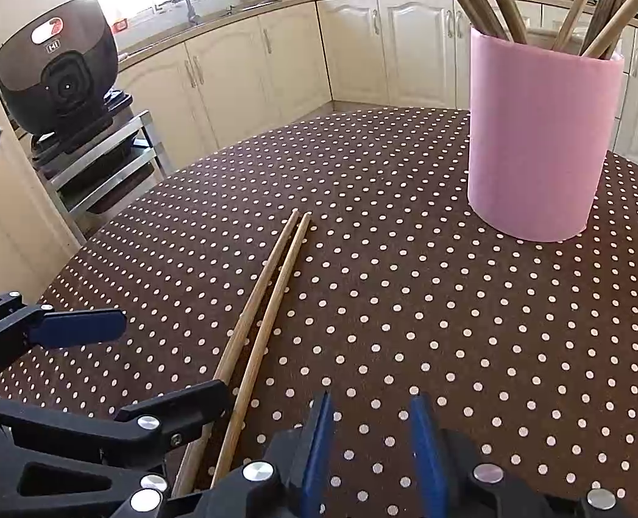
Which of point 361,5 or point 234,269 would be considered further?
point 361,5

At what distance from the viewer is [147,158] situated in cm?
81.4

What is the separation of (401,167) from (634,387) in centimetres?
20.4

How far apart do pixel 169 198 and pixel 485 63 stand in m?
0.257

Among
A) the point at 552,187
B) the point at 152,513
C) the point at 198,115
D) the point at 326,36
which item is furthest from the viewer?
the point at 326,36

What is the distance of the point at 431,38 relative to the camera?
1.507 m

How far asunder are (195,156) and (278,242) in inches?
60.36

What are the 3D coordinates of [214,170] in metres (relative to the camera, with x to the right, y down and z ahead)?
(-0.093, -0.079, 0.319)

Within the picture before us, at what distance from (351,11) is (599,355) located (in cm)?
203.9

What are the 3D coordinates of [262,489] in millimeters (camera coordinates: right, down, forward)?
(-13, 46, 66)

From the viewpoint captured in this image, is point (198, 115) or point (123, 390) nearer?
point (123, 390)

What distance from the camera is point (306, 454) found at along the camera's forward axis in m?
0.079

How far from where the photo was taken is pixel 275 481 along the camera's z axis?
0.069 metres

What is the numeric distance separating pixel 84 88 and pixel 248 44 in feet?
3.779

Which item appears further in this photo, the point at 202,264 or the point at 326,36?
the point at 326,36

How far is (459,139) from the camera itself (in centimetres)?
28.0

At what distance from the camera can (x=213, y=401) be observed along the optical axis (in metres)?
0.122

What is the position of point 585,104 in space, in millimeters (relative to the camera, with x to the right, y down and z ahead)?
(111, -73, 124)

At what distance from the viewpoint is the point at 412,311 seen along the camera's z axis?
0.547ft

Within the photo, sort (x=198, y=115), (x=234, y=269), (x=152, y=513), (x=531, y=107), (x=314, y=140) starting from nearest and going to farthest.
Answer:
1. (x=152, y=513)
2. (x=531, y=107)
3. (x=234, y=269)
4. (x=314, y=140)
5. (x=198, y=115)

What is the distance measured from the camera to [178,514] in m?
0.063

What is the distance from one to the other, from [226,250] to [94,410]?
122 millimetres

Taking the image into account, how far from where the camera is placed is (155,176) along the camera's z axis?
0.868 meters
